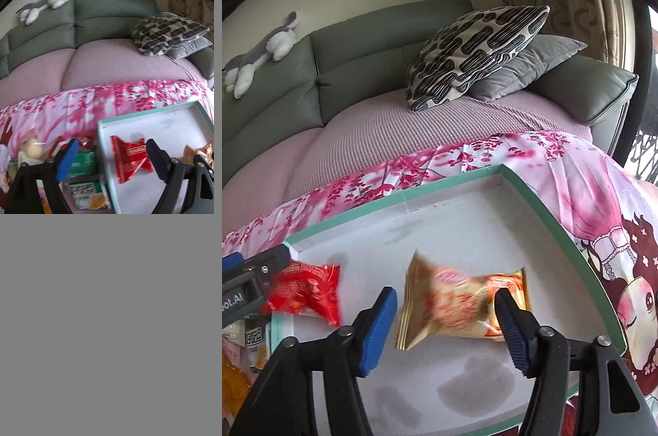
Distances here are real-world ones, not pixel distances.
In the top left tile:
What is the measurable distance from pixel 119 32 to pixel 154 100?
678 mm

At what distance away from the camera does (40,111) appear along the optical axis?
0.251 metres

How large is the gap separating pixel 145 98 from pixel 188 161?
187mm

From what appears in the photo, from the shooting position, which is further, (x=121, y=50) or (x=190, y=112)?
(x=121, y=50)

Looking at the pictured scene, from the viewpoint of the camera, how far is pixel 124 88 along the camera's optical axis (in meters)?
0.285

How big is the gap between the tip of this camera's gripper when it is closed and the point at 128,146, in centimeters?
3.1

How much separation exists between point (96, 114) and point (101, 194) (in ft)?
0.549

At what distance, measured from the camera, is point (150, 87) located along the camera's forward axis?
27.9cm

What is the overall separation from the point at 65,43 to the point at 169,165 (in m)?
0.905

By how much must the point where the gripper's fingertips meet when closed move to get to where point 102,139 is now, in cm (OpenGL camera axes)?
(-1.3, -1.8, -5.5)

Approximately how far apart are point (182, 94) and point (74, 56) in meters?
0.584

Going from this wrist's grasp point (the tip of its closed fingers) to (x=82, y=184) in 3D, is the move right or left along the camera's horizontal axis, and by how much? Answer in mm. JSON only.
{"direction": "left", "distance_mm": 47}

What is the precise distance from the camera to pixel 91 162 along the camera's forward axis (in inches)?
5.81

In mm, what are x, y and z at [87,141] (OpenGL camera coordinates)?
(-40, -68, -189)

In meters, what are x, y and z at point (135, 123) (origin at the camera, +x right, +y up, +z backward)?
(0.063, -0.035, -0.212)

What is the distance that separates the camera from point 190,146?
0.528 ft

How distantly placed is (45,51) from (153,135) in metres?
0.913

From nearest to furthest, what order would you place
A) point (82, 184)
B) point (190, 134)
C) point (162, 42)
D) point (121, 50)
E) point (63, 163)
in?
point (63, 163), point (82, 184), point (190, 134), point (162, 42), point (121, 50)

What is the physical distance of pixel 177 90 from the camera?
0.274 metres

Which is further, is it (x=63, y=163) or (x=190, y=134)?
(x=190, y=134)

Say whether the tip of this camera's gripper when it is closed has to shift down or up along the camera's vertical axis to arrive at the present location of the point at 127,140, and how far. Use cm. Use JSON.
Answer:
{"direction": "down", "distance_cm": 2.4}

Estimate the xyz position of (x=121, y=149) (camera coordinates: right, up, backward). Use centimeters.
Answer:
(2.1, -6.1, -13.5)

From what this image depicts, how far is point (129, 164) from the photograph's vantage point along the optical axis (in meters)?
0.118

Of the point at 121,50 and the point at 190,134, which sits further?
the point at 121,50

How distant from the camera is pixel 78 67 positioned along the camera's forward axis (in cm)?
39.2

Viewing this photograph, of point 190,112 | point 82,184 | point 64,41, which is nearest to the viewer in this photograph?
point 82,184

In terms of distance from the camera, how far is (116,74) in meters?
0.335
